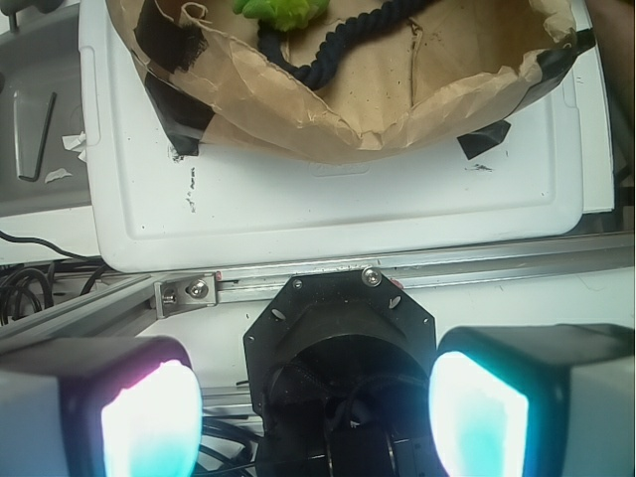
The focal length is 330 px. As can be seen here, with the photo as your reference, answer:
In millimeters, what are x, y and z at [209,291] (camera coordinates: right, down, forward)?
(-84, 44, 295)

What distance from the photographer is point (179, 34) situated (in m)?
0.165

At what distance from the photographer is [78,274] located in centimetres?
33.0

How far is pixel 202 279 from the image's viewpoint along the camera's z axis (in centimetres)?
29.4

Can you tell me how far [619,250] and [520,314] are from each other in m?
0.114

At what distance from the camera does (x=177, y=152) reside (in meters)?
0.294

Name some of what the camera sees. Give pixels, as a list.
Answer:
- rail (397, 274)

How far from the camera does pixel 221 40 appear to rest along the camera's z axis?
0.157 m

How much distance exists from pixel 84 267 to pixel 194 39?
0.271 m

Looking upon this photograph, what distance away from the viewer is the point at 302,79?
240mm

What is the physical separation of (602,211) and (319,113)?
287 mm

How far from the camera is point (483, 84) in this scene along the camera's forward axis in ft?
0.493

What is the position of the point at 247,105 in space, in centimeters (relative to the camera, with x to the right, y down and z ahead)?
(-2.8, -7.0, 16.7)

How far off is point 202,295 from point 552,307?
0.316 meters

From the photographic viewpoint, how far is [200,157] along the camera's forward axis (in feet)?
0.962
